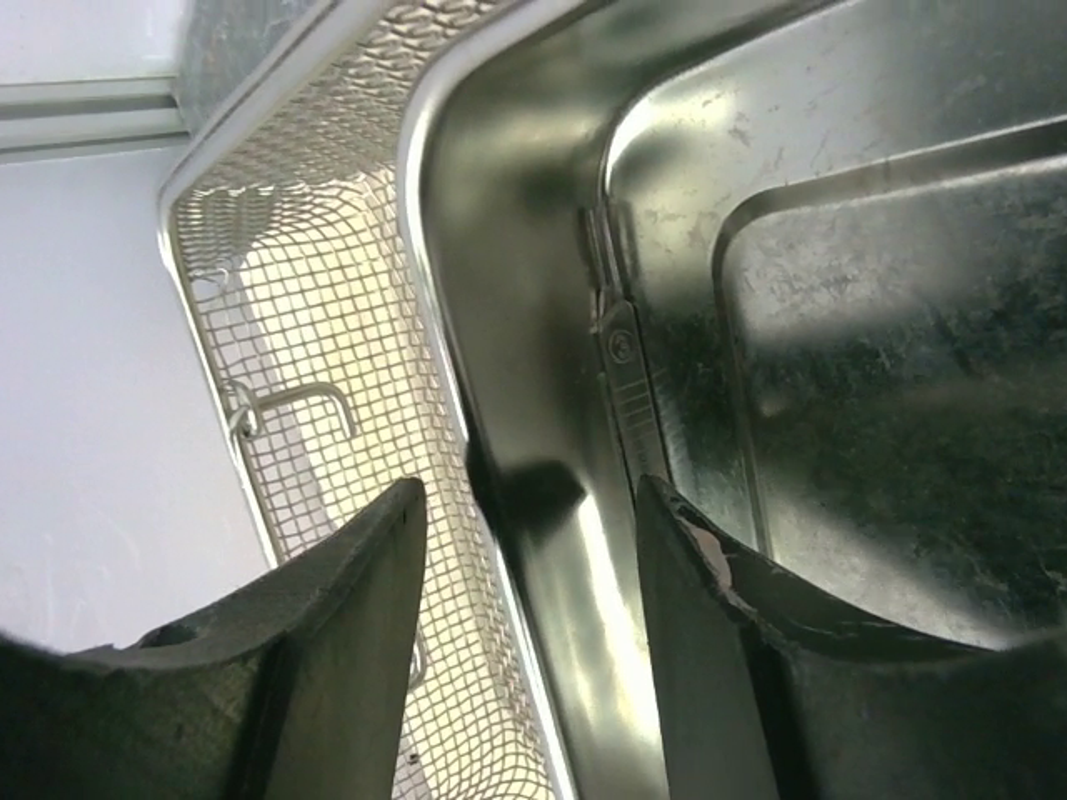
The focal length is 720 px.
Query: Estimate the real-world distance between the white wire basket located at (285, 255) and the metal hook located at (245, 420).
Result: 5.5 cm.
